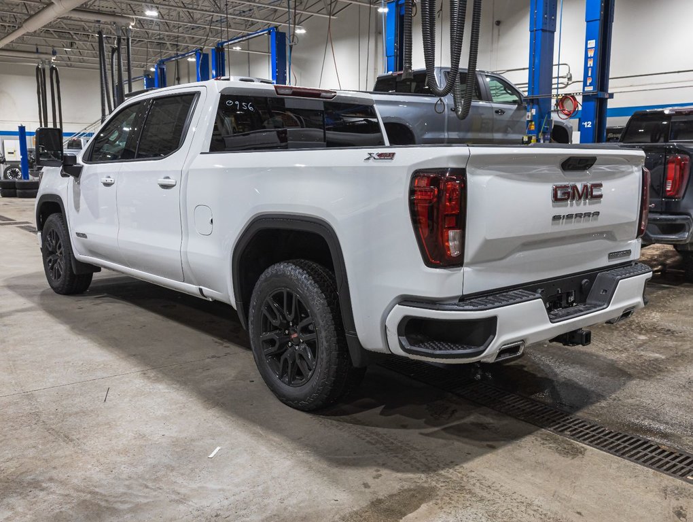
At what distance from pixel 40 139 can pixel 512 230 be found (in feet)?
14.1

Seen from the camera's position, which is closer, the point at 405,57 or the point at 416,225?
the point at 416,225

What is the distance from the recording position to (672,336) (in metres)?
4.62

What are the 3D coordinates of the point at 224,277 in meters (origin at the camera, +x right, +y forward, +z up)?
(-0.69, 3.48, -0.09)

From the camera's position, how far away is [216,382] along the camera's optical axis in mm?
3586

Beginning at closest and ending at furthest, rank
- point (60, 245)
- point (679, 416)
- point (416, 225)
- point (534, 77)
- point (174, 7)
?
point (416, 225) < point (679, 416) < point (60, 245) < point (534, 77) < point (174, 7)

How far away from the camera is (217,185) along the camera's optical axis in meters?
3.42

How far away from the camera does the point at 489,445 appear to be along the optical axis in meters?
2.82

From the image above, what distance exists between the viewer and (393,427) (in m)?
3.02

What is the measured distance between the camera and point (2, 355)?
409 cm

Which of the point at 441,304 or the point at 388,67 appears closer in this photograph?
the point at 441,304

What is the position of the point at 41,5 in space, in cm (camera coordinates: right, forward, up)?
(-1098, 2217, 922)

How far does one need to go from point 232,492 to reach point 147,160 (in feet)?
8.22

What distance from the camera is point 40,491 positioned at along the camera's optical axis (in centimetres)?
243

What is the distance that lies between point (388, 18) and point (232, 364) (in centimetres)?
943

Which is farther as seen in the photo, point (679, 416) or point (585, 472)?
point (679, 416)

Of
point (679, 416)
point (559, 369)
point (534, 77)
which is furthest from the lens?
point (534, 77)

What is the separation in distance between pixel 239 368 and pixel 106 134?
2307 mm

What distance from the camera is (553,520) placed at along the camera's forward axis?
2.22 metres

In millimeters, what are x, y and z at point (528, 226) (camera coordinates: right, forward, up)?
(764, 2578, 144)

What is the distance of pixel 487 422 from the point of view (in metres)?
3.07

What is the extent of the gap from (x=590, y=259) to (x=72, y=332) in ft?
12.0

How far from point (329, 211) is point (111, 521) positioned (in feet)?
4.88
